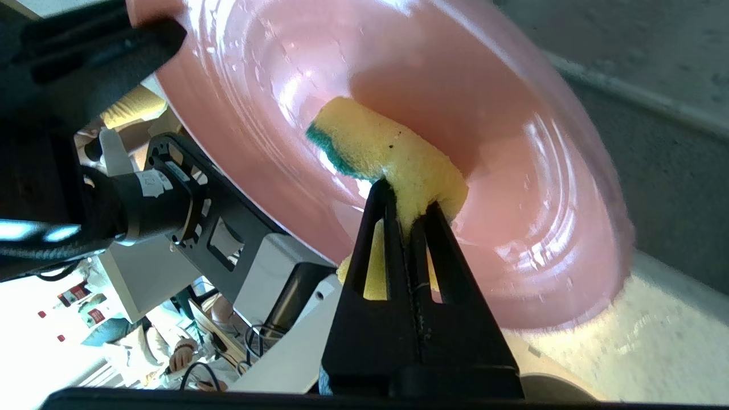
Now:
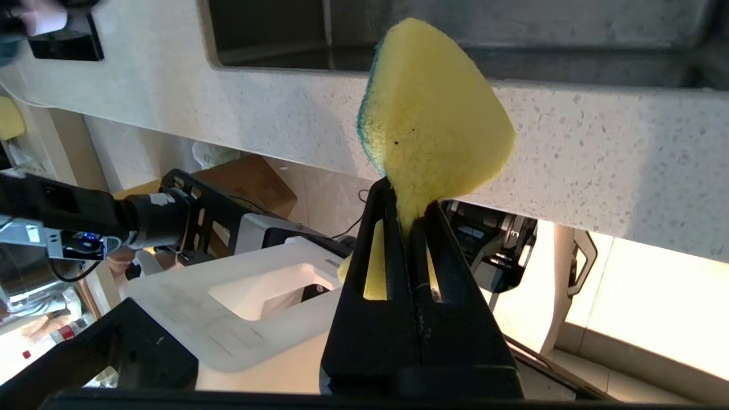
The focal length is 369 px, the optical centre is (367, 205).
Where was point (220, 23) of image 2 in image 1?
out of view
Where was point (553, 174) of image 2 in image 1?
out of view
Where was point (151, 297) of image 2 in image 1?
out of view
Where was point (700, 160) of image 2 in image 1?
out of view
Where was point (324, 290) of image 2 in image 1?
hidden
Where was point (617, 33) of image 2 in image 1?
out of view
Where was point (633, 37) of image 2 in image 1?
out of view
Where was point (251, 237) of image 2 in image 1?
[276, 262]
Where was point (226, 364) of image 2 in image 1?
out of view
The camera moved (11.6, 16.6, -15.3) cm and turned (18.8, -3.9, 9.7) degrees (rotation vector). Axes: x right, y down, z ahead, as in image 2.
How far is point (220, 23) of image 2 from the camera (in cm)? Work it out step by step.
Same point in image 1: out of view, so can't triangulate
Estimated depth ~ 45.8 cm
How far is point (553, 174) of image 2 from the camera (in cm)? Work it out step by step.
Same point in image 1: out of view, so can't triangulate
Estimated depth ~ 26.9 cm
